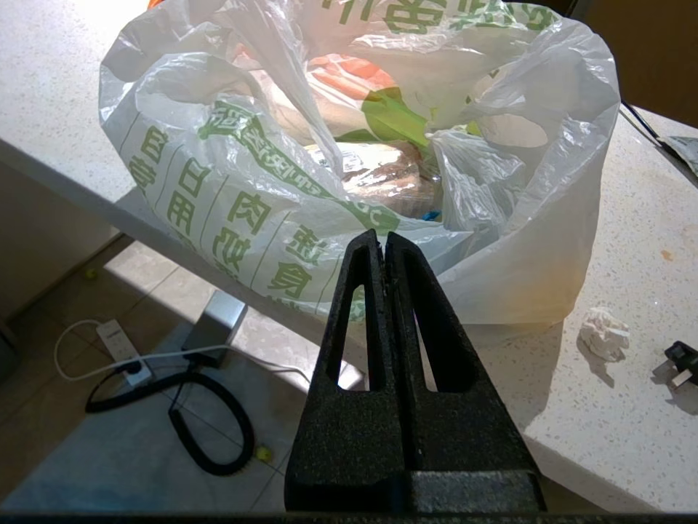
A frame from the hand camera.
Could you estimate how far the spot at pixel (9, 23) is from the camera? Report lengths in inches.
24.5 in
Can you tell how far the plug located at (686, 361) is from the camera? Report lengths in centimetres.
38.5 cm
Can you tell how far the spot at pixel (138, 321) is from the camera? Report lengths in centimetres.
127.5 cm
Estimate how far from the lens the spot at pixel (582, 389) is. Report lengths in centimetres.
38.7 cm
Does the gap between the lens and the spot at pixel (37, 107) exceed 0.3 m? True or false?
true
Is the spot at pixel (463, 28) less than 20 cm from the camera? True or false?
false
